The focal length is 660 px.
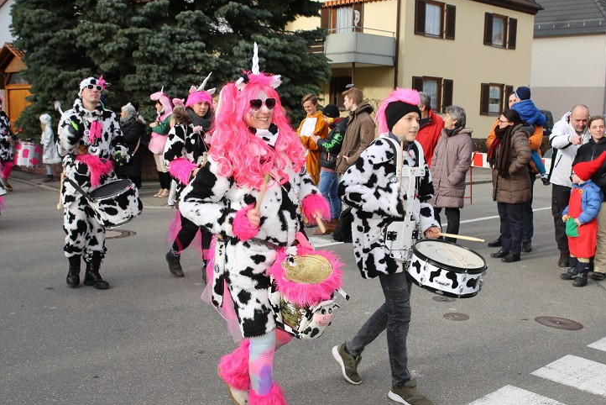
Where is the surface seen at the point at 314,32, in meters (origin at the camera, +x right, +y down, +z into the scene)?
(0.29, -4.24, 16.42)

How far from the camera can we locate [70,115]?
21.1 ft

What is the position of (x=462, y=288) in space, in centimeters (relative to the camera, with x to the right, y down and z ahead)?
(93, 50, 378)

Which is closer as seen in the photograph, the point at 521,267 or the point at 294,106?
the point at 521,267

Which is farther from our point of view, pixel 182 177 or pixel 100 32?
pixel 100 32

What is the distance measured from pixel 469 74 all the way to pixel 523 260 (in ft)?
71.9

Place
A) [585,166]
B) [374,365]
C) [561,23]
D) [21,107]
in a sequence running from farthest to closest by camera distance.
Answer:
[561,23]
[21,107]
[585,166]
[374,365]

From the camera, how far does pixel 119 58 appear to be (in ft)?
48.6

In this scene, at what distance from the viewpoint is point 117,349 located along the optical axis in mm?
5024

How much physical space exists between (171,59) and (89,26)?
2022mm

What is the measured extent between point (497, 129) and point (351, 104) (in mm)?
1963

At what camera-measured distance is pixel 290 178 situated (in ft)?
11.7

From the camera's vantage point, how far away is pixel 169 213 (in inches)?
468

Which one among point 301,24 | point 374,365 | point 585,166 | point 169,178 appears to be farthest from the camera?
point 301,24

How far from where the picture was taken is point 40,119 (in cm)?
1564

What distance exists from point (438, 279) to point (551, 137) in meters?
5.16

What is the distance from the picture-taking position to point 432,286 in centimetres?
382

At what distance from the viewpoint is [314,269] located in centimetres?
335

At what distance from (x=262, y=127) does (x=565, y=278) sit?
16.9 feet

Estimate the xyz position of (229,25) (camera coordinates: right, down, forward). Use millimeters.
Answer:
(-1686, -4077, 15281)

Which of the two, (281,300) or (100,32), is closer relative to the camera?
(281,300)

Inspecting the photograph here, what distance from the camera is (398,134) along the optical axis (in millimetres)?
4004

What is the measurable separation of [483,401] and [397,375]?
59cm
